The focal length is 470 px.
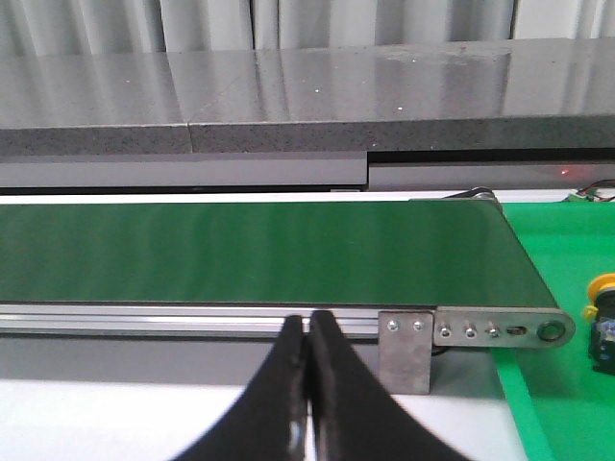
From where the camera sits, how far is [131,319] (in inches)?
12.64

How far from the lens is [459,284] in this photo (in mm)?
314

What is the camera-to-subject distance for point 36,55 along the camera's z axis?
47.50 inches

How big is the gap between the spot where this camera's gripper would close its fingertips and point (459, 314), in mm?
199

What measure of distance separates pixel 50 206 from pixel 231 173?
0.230m

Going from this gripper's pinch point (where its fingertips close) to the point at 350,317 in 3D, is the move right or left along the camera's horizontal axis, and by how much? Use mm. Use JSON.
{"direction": "right", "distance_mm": 26}

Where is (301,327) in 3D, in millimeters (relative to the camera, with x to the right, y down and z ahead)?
(-1, 24, 104)

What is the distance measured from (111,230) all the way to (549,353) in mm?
359

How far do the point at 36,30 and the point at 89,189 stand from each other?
764 millimetres

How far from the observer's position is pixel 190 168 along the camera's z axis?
629 mm

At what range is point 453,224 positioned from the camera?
0.388m

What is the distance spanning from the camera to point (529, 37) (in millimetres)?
1046

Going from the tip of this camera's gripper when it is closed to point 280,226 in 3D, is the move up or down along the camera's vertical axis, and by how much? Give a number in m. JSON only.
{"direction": "up", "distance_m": 0.026}

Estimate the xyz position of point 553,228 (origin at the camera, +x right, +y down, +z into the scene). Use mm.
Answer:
(254, 9, 486)

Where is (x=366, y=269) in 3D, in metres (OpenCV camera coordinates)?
(0.044, 0.036, 0.337)

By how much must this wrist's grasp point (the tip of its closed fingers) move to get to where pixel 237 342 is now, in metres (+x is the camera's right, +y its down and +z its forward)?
(-0.053, 0.060, 0.238)

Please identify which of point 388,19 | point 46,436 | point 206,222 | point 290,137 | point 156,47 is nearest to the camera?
point 46,436

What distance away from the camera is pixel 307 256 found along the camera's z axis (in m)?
0.356

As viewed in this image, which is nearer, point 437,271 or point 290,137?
point 437,271

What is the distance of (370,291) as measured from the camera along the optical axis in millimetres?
314

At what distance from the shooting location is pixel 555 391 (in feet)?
1.042

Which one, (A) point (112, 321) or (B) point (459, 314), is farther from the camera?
(A) point (112, 321)

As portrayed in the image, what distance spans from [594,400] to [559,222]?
221 millimetres

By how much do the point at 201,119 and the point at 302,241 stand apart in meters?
0.299

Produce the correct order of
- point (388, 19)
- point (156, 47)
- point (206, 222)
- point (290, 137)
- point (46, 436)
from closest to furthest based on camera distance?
1. point (46, 436)
2. point (206, 222)
3. point (290, 137)
4. point (388, 19)
5. point (156, 47)

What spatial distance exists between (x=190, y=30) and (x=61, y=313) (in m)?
0.994

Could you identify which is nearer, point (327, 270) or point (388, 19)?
point (327, 270)
